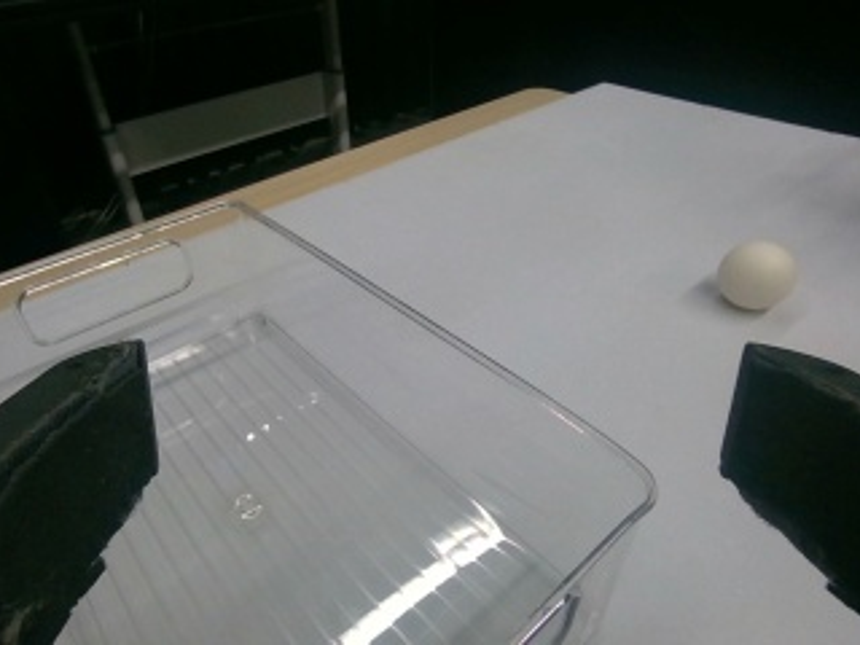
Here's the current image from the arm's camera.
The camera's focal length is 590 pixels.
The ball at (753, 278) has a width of 0.043 metres.
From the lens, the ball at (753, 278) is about 0.330 metres away.
